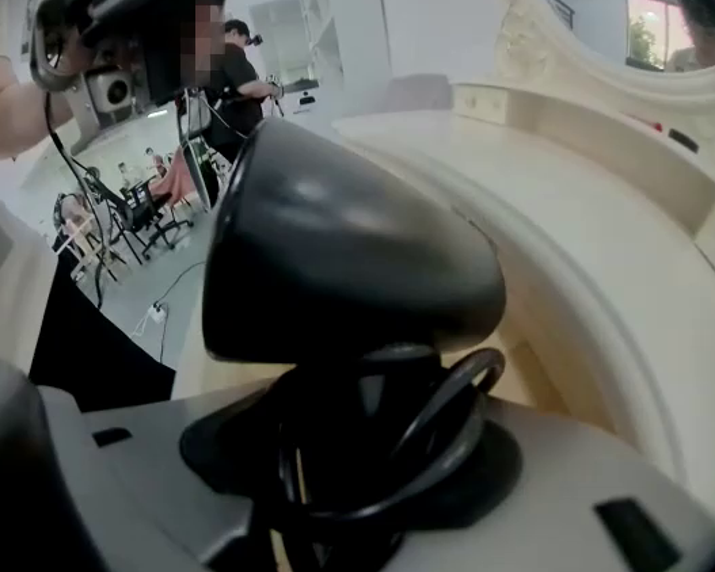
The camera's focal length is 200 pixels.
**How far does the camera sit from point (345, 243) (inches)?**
approx. 2.5 in

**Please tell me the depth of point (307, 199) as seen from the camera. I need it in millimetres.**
approx. 58 mm

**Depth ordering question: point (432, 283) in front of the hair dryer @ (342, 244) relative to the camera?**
no

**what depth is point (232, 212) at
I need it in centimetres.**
approx. 4.7 cm

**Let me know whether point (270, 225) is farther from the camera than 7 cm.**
no

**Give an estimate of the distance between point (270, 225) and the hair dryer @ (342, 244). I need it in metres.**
approx. 0.022 m

